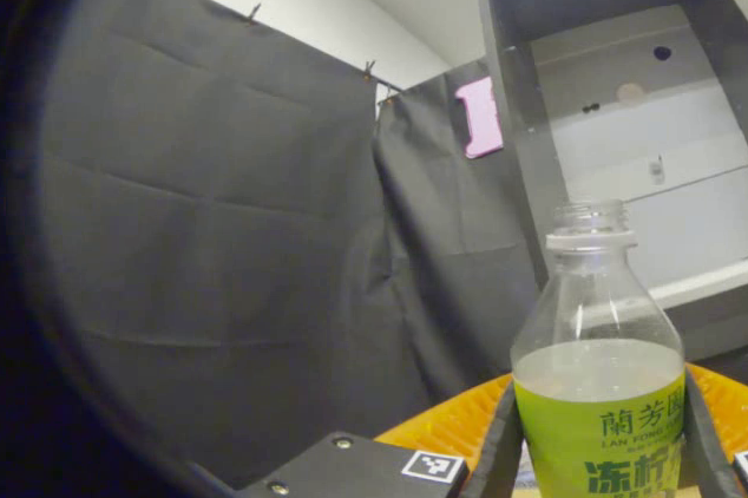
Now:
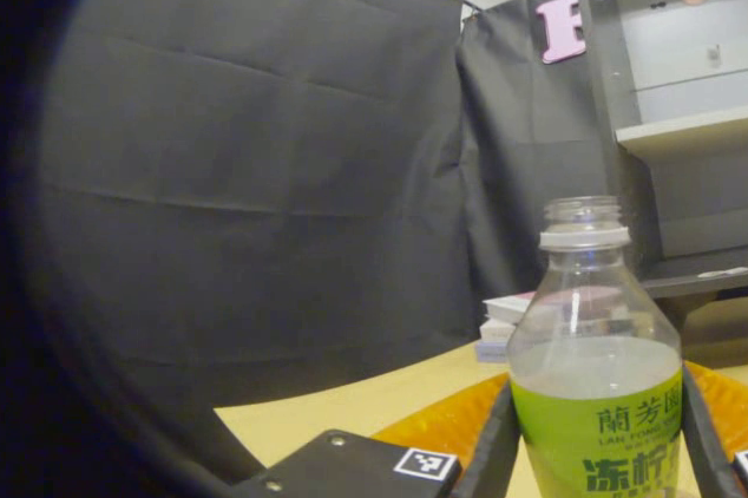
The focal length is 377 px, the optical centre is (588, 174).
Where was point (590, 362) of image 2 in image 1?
moved
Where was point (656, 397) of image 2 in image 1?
on the gripper
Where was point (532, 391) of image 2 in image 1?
on the gripper
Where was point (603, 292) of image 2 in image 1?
moved
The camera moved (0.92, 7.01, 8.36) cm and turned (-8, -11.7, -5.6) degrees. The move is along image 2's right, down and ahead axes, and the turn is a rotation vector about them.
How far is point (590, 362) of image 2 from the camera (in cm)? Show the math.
In image 1: it moved, so can't triangulate
Depth by eye: about 9.7 cm
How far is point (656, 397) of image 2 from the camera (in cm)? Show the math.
In image 1: it moves with the camera, so can't triangulate
Depth by eye: about 9.6 cm
